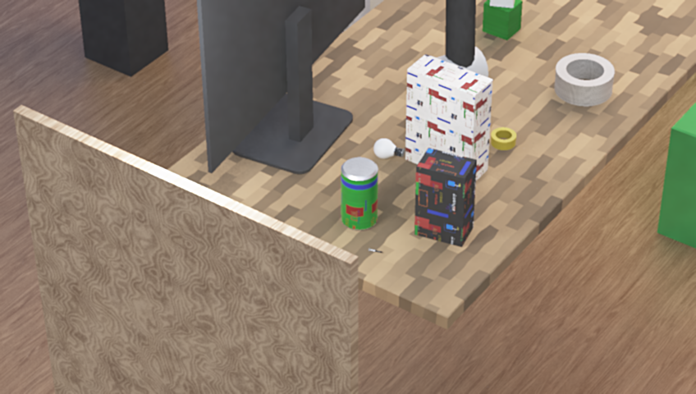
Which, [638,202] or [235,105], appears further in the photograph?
[638,202]

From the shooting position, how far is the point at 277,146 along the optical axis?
339.6 centimetres

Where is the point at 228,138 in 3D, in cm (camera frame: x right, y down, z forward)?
(-21.4, -10.5, 317.4)

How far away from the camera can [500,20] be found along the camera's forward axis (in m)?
3.680

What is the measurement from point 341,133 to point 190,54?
1904 mm

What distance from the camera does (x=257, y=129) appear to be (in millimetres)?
3440

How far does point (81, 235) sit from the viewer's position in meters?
3.003

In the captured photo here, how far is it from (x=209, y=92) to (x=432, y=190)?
428 mm

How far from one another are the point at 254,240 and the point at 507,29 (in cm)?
114.0

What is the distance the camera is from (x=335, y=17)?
345.7cm

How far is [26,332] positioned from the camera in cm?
431.5

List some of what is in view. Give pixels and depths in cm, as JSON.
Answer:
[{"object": "can", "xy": [359, 193], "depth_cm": 315.5}]

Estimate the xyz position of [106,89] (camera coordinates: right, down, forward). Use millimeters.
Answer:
(-698, -312, 5124)

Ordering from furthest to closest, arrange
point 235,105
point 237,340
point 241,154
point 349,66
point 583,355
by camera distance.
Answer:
point 583,355, point 349,66, point 241,154, point 235,105, point 237,340

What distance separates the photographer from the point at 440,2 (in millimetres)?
3817

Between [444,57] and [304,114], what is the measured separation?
0.291 metres

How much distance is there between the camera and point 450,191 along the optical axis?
10.196ft

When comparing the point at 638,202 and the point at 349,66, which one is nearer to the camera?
the point at 349,66
